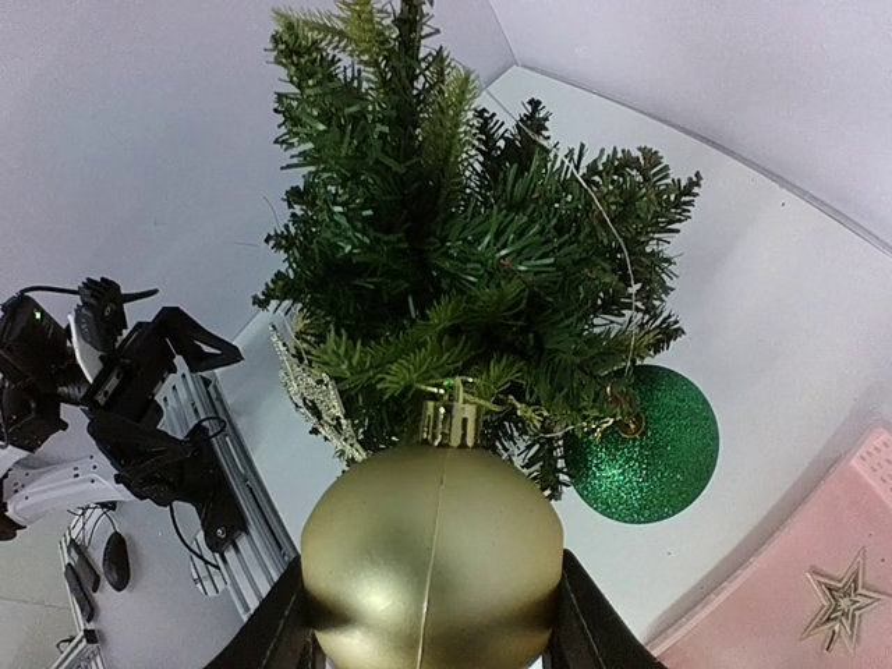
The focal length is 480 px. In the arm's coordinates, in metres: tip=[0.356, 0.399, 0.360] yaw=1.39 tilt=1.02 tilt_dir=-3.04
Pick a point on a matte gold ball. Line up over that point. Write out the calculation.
Matte gold ball: pixel (434, 559)
Spot straight below the gripper: (601, 563)
Offset right in the image ≈ 0.013 m (measured in the arm's xy plane; from this camera angle, the point appears left of the landing spot)
Offset up in the image ≈ 0.003 m
Image right, in the arm's axes = (cos(yaw), sin(yaw)) = (cos(1.39), sin(1.39)) = (0.180, 0.984)
Image up, in the arm's axes = (-sin(yaw), cos(yaw)) = (-0.984, 0.180)
Move = offset right × image right + offset up × image up = 0.013 × (0.180, 0.984) + 0.003 × (-0.984, 0.180) = (-0.001, 0.013) m
Goal = tip + move = (0.356, 0.399) + (-0.001, 0.013) = (0.355, 0.412) m
Length of the move = √((-0.001)² + 0.013²) = 0.013 m
Lined up before moving (within 0.02 m)? 0.013 < 0.02, so yes
